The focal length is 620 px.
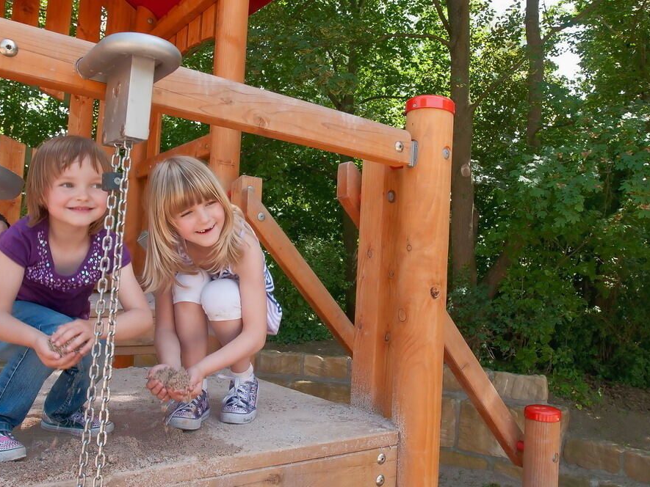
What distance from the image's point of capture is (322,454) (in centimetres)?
186

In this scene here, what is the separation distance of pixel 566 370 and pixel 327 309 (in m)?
3.64

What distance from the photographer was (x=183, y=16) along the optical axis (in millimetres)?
4185

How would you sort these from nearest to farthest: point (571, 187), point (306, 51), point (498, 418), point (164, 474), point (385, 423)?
point (164, 474), point (385, 423), point (498, 418), point (571, 187), point (306, 51)

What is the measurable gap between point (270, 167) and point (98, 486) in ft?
21.4

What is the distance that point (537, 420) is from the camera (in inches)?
104

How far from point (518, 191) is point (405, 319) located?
10.9 feet

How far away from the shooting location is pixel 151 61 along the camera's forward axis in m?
1.33

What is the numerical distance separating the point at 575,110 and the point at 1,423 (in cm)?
526

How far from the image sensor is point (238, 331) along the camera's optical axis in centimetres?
201

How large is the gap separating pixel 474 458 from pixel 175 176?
4034mm

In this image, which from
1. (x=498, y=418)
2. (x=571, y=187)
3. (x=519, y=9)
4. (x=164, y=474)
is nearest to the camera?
(x=164, y=474)

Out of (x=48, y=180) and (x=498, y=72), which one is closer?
(x=48, y=180)

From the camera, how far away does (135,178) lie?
15.4 ft

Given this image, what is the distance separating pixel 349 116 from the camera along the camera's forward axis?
2032mm

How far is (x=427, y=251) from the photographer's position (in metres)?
2.18

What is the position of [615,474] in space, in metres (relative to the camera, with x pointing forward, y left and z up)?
(4.53, -2.10, -1.68)

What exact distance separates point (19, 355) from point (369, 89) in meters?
7.74

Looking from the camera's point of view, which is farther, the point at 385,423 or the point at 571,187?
the point at 571,187

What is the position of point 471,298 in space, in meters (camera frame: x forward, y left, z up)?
(6.23, -1.46, -0.55)

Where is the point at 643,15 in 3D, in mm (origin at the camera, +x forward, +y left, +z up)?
(6102, -3109, 2225)

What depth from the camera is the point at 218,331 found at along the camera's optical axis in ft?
6.54

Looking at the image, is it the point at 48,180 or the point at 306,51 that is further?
the point at 306,51
